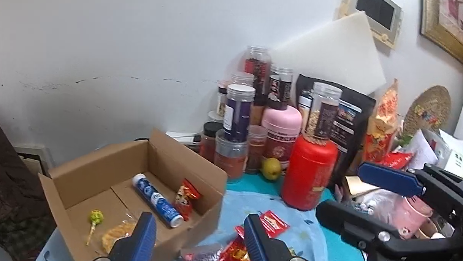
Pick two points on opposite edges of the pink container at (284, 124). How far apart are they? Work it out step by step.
Actual size ≈ 14.2 cm
Edges: (270, 157), (287, 105)
Apparent size = √((287 − 270)² + (157 − 105)²) = 55 px
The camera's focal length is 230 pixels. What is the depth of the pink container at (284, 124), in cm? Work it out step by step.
Depth = focal length × actual size ÷ apparent size = 230 × 14.2 ÷ 55 = 59.4 cm
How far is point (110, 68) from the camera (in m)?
0.651
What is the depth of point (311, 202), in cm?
46.8
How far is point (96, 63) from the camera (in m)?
0.643
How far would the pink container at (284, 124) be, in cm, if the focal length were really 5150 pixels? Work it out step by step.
Depth = focal length × actual size ÷ apparent size = 5150 × 14.2 ÷ 55 = 1329.6 cm
